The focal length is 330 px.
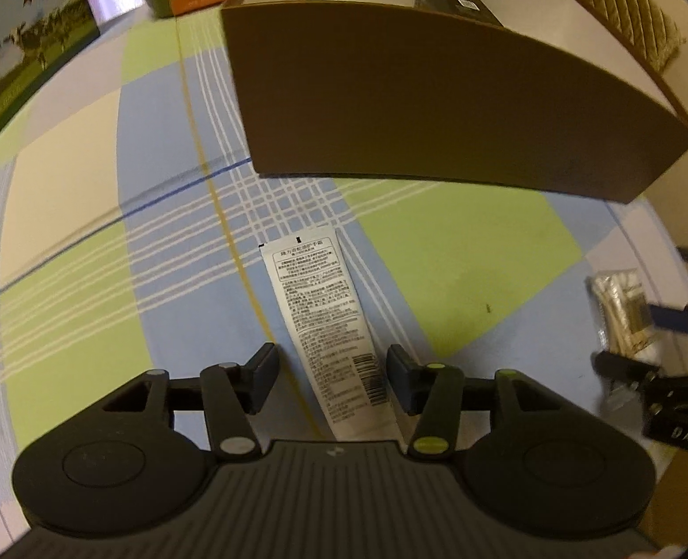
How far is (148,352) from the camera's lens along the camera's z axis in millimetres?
159

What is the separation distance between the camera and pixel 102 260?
175mm

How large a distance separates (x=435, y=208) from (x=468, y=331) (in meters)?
0.080

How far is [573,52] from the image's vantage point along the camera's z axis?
0.243 meters

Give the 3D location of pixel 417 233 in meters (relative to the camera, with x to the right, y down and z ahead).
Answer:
(0.045, -0.028, 0.195)

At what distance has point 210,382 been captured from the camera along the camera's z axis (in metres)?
0.089

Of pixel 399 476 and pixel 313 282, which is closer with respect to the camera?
pixel 399 476

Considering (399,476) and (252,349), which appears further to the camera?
(252,349)

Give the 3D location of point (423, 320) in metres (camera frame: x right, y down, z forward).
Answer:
(0.043, 0.023, 0.176)

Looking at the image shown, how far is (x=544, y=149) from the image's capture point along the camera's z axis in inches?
6.75

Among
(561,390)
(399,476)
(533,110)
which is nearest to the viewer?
(399,476)

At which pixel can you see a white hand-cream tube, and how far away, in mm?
[328,327], 171 mm

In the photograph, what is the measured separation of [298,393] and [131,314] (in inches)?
4.29

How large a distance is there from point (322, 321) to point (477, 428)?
0.101 metres

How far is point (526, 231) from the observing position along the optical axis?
202 mm

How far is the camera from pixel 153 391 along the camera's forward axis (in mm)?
78

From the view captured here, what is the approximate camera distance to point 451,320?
0.177 metres

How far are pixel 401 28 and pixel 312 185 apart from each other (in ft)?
0.380
